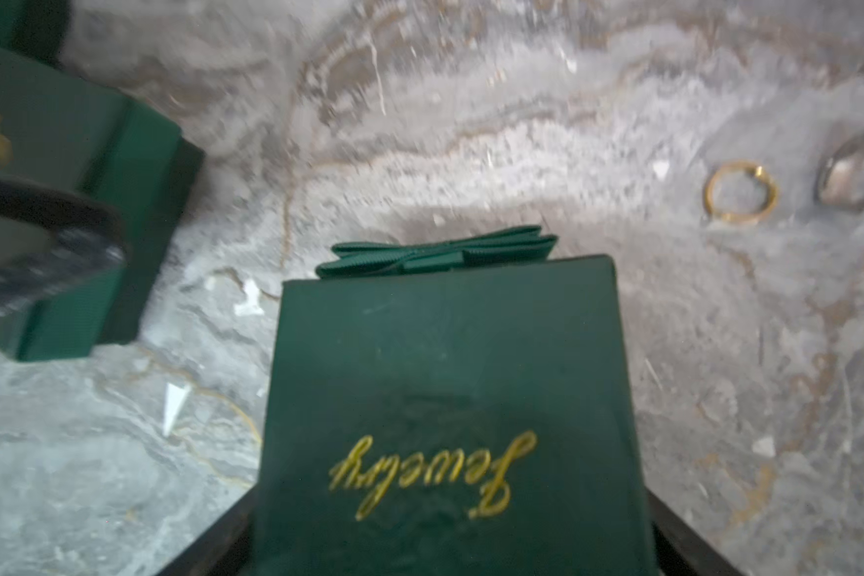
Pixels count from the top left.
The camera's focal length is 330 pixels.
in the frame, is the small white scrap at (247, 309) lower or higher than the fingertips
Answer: Higher.
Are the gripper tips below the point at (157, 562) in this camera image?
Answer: No.
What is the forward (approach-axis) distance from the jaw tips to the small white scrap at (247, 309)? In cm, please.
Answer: 5 cm.
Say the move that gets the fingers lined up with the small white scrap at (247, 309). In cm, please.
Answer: Left 8 cm and up 2 cm.
